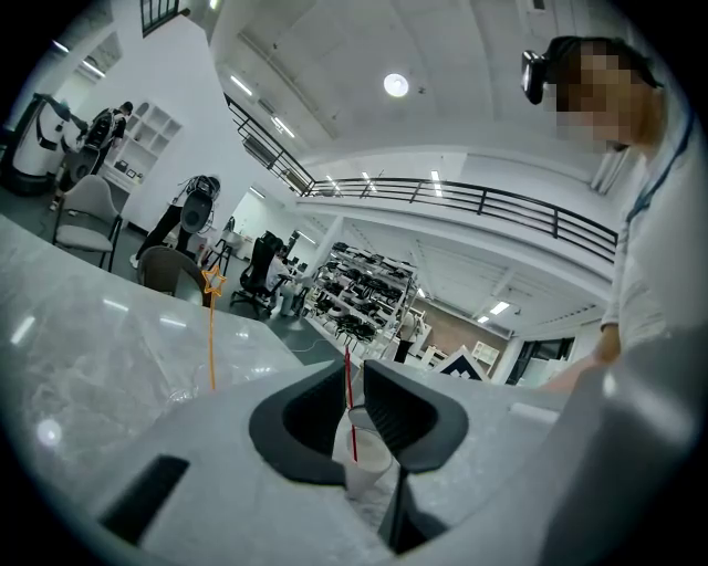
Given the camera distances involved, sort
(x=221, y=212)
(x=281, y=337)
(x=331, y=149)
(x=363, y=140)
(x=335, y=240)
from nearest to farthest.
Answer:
(x=281, y=337)
(x=221, y=212)
(x=335, y=240)
(x=363, y=140)
(x=331, y=149)

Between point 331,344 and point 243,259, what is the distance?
4494mm

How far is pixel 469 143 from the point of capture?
2.763 meters

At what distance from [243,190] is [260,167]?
1.857 meters

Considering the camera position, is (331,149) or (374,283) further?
(331,149)

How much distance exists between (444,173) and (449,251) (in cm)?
335.9

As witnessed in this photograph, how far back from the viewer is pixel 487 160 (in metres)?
2.621

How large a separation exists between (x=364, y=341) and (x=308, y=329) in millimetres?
1045

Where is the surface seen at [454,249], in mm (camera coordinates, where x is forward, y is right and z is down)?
(2758, 1815, -543)

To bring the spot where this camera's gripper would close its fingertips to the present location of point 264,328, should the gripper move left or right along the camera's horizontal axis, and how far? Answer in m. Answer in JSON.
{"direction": "left", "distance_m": 0.336}

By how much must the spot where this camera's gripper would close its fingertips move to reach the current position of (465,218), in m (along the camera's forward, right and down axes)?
(2.105, 1.695, -0.990)

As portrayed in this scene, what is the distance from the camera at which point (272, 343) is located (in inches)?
19.46

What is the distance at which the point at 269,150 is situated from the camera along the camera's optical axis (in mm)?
3922

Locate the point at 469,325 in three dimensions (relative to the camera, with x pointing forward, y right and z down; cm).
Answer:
(599.9, 477.4, 194.1)

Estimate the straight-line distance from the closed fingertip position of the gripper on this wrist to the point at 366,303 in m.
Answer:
2.928

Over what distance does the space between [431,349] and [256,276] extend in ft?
23.029

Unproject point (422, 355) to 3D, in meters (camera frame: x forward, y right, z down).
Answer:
(6.561, 2.918, 3.317)

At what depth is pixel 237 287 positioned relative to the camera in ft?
8.943

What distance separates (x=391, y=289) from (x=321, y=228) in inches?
176.45

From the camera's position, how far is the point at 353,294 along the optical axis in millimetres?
3178

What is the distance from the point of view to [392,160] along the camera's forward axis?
510.6cm

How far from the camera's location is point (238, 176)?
2.553 metres

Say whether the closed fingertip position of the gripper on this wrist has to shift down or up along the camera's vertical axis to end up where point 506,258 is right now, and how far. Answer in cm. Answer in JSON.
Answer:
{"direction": "up", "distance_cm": 35.1}

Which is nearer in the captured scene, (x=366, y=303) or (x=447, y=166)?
(x=366, y=303)

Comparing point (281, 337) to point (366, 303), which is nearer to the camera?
point (281, 337)

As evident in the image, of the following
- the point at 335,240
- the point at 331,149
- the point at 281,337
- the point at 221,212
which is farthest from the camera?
the point at 331,149

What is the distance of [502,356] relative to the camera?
497.4cm
